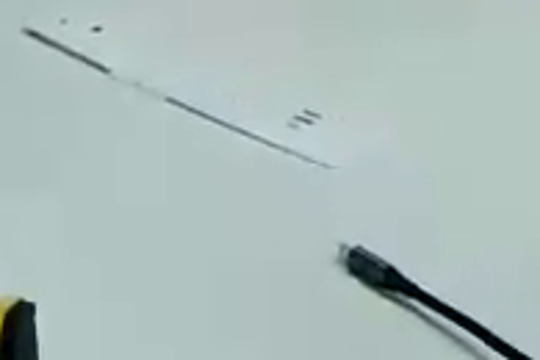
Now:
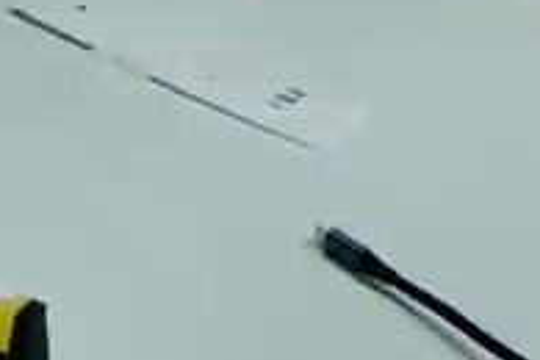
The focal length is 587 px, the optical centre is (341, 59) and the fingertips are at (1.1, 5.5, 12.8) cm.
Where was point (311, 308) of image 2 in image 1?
[326, 324]
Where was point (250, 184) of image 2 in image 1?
[270, 203]
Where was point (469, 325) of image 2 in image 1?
[493, 337]
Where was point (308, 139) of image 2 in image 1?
[326, 159]
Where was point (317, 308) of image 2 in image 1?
[333, 324]
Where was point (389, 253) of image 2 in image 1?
[409, 268]
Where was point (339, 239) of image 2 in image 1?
[363, 256]
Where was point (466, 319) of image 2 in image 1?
[490, 332]
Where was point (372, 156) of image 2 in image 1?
[387, 173]
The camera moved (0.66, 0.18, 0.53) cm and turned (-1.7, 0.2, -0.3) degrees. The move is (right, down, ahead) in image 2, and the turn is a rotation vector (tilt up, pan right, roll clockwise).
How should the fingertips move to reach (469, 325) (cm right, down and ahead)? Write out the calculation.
Same point in image 1: (493, 337)
Lens distortion: too large to triangulate
Estimated depth ≈ 17.5 cm
Right of the camera ≈ 4.2 cm
Down from the camera ≈ 8.7 cm
From the fingertips = (right, down, depth) − fingertips = (4.2, 8.7, 17.5) − (1.1, 5.5, 12.8) = (3.1, 3.2, 4.7) cm
If I closed now, would that point be between the fingertips? no
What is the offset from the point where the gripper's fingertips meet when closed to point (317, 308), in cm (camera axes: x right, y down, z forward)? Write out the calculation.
Same point in image 1: (333, 324)
Lens distortion: too large to triangulate
Estimated depth ≈ 18.7 cm
Right of the camera ≈ -0.8 cm
Down from the camera ≈ 8.5 cm
From the fingertips = (right, down, depth) − fingertips = (-0.8, 8.5, 18.7) − (1.1, 5.5, 12.8) = (-1.9, 3.0, 5.9) cm
If I closed now, would that point be between the fingertips? no
